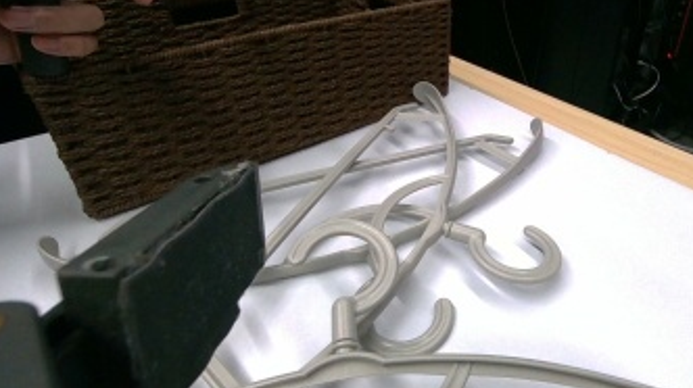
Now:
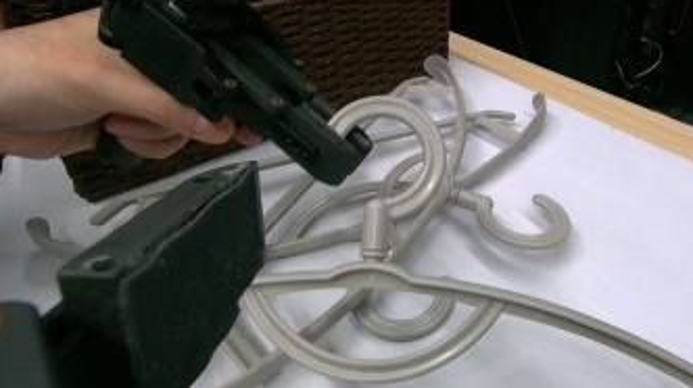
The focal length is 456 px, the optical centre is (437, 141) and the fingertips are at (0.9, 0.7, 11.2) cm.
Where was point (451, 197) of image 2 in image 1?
[444, 230]
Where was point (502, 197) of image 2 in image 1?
[495, 225]
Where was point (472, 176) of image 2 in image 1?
[468, 201]
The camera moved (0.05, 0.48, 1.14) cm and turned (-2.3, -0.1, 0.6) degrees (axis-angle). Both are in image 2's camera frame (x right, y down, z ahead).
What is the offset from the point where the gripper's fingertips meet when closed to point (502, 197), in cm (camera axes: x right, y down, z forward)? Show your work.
Same point in image 1: (495, 225)
Lens distortion: small
With the camera's turn undone = (495, 225) rotated by (2.3, 0.1, -0.6) degrees = (496, 206)
Shift in y = 206 - 197 = 9 px, too small to triangulate
Depth ≈ 35.8 cm
Right of the camera = (x - centre x) × depth / focal length = (502 - 437) × 35.8 / 456 = 5.1 cm
Down from the camera = (y - centre y) × depth / focal length = (197 - 141) × 35.8 / 456 = 4.4 cm
Offset = (right, down, depth) - fingertips = (5.1, 4.4, 35.8) - (0.9, 0.7, 11.2) = (4.2, 3.7, 24.6) cm
Between the fingers? no
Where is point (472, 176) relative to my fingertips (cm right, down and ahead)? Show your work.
Same point in image 1: (468, 201)
Lens distortion: small
With the camera's turn undone = (468, 201) rotated by (2.3, 0.1, -0.6) degrees = (469, 182)
Shift in y = 182 - 176 = 6 px, too small to triangulate
Depth ≈ 36.6 cm
Right of the camera = (x - centre x) × depth / focal length = (472 - 437) × 36.6 / 456 = 2.8 cm
Down from the camera = (y - centre y) × depth / focal length = (176 - 141) × 36.6 / 456 = 2.8 cm
Offset = (right, down, depth) - fingertips = (2.8, 2.8, 36.6) - (0.9, 0.7, 11.2) = (1.9, 2.1, 25.4) cm
Between the fingers? no
